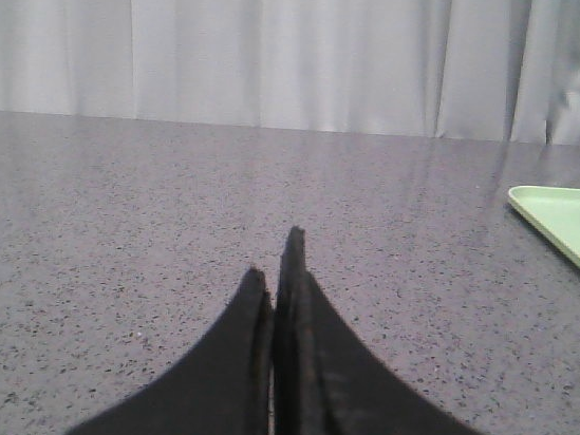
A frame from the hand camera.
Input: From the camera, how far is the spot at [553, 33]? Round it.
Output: I'd estimate 70 cm.
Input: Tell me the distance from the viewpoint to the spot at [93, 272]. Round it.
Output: 33 cm.
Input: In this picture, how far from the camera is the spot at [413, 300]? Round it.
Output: Its depth is about 32 cm.
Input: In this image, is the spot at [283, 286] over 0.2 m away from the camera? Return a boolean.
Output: false
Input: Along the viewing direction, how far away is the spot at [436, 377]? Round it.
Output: Looks like 26 cm.
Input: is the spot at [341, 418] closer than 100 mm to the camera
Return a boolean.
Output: true
